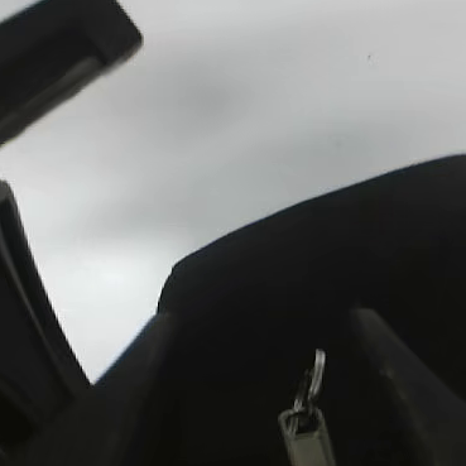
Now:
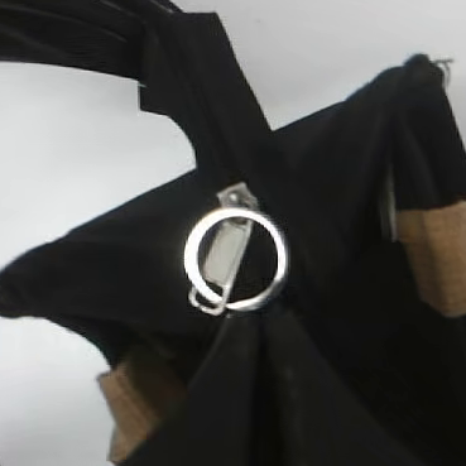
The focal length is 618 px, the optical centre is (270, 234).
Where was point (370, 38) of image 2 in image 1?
out of view
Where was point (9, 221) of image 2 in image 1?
[93, 238]
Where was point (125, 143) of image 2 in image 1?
[220, 165]
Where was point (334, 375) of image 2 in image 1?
on the gripper
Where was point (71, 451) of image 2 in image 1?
out of view
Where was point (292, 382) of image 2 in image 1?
on the gripper
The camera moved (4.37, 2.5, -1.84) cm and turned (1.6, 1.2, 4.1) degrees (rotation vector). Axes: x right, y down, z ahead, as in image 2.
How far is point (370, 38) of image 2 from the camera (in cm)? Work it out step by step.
Match in image 1: out of view, so can't triangulate
Estimated depth ≈ 33.0 cm
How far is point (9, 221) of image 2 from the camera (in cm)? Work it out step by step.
Match in image 1: (93, 238)
Lens distortion: small
Corrected for the turn = (93, 238) rotated by (-1.6, -1.2, -4.1) degrees = (80, 269)
Disparity in x = 80 − 9 = 71 px
Pixels from centre = 80 − 270 = -190 px
Depth = (focal length × move right − pixels from centre × move ahead) ÷ disparity = (618 × 4.37 − (-190) × (-1.84)) ÷ 71 = (2700.66 − 349.6) ÷ 71 = 2351.06 ÷ 71 = 33.1 cm
